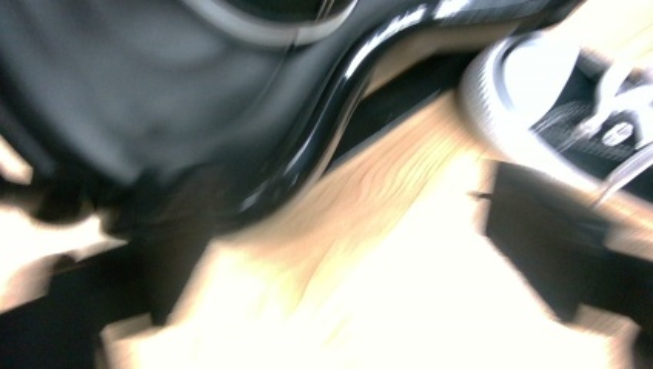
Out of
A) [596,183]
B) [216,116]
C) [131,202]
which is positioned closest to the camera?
[131,202]

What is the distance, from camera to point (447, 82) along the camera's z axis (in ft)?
0.800

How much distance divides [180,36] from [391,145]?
159mm

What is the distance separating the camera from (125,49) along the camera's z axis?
4.86 inches

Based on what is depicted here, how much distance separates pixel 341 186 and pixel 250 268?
0.085 meters

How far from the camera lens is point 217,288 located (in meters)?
0.228

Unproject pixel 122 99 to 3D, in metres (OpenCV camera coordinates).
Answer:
(-0.079, -0.033, 0.129)

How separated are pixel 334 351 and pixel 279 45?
19.1cm

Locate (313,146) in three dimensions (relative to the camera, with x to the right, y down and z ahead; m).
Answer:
(-0.005, -0.015, 0.133)

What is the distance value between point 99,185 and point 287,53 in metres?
0.091

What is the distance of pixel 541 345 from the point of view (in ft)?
0.729

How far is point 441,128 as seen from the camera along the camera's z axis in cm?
24.5

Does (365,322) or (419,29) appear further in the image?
(365,322)

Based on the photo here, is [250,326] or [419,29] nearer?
[419,29]

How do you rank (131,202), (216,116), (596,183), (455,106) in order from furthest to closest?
1. (455,106)
2. (596,183)
3. (216,116)
4. (131,202)

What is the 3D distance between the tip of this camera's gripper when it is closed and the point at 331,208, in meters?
0.126

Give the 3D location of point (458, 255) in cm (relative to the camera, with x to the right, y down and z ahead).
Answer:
(9.1, 5.0, 23.2)

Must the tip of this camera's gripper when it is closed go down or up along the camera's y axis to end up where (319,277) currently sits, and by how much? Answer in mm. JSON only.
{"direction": "down", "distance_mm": 62}

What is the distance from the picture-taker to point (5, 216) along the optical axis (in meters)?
0.232

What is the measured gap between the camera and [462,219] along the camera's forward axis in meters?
0.236

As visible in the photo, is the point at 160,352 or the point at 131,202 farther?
the point at 160,352

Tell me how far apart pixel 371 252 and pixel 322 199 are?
51 millimetres

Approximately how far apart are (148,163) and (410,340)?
192 mm

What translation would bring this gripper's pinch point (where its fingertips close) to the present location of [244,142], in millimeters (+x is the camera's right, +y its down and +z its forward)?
(-45, -20, 29)

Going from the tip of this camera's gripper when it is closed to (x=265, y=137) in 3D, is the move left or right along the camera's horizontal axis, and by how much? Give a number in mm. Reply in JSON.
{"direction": "left", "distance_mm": 35}

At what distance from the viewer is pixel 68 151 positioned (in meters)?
0.125

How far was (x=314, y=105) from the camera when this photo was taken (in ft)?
0.449
